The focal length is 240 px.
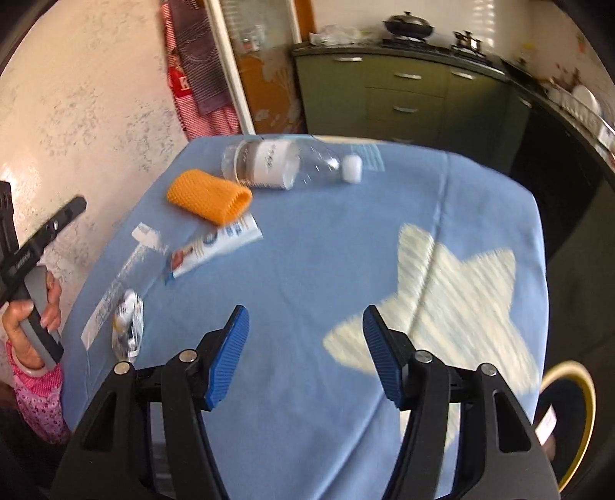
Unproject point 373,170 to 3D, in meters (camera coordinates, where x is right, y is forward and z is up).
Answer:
(0.085, 0.274, 0.101)

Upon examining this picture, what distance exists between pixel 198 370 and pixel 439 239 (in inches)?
9.22

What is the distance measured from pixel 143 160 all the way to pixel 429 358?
3.473 ft

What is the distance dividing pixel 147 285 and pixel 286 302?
0.176 metres

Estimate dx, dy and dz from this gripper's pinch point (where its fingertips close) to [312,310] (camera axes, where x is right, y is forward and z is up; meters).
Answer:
(0.005, 0.065, -0.012)

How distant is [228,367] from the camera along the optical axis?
0.255 ft

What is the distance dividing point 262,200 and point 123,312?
0.683 feet

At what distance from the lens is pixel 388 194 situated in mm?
258

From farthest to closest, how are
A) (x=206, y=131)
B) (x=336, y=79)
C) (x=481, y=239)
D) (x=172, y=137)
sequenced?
(x=336, y=79) → (x=206, y=131) → (x=172, y=137) → (x=481, y=239)

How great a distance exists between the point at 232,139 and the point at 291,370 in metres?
0.378

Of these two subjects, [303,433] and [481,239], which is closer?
[303,433]

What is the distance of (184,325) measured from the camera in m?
0.201

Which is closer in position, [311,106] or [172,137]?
[172,137]

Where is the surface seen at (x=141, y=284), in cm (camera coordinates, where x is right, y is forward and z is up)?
(-20.0, 23.9, -3.9)

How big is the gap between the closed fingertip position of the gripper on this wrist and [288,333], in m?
0.065

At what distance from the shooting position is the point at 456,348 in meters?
0.152

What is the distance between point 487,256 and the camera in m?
0.192

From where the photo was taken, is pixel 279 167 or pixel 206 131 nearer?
pixel 279 167

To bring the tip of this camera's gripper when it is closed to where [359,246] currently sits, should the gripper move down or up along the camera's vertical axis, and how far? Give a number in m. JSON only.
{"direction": "up", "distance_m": 0.042}

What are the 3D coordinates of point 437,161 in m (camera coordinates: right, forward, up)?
(0.174, 0.259, 0.119)

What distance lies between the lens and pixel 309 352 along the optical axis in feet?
0.570

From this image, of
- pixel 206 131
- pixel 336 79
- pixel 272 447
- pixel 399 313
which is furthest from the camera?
pixel 336 79

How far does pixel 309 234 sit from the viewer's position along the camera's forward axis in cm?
24.3

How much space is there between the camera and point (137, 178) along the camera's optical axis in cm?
74.8

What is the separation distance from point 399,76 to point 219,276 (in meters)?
1.351

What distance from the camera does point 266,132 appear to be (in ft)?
3.413

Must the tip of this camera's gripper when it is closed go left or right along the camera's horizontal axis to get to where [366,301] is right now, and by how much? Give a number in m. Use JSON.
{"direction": "right", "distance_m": 0.051}
